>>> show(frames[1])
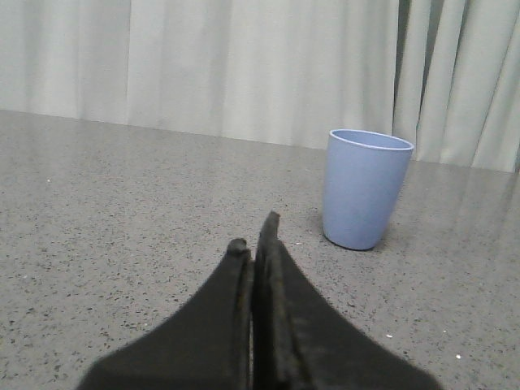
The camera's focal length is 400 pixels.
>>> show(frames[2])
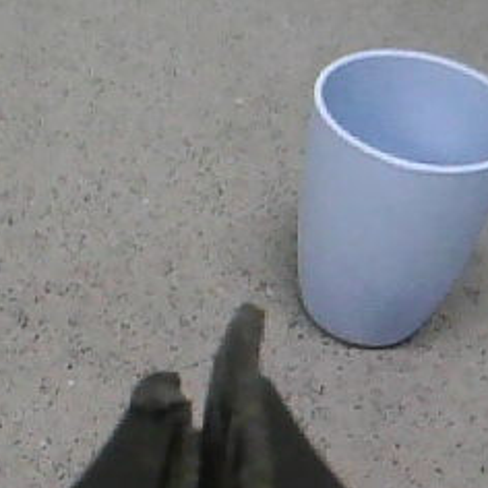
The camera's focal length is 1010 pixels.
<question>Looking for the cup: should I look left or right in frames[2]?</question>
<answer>Right.</answer>
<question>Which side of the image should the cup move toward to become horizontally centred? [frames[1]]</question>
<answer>Left.</answer>
